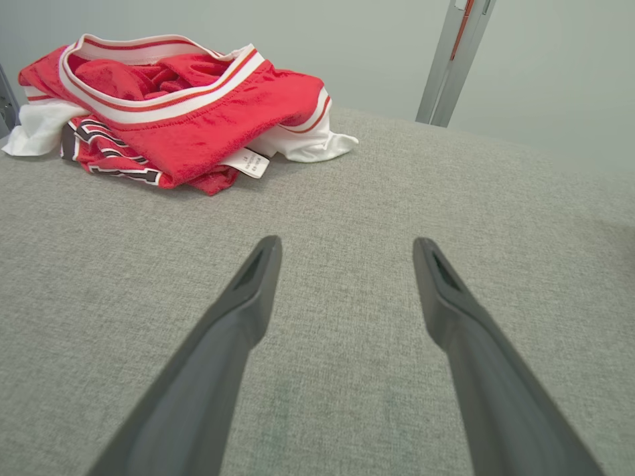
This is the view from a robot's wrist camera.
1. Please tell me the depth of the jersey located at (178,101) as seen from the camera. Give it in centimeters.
Approximately 22.5 centimeters.
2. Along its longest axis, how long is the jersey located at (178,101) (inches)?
Approximately 11.1 inches.
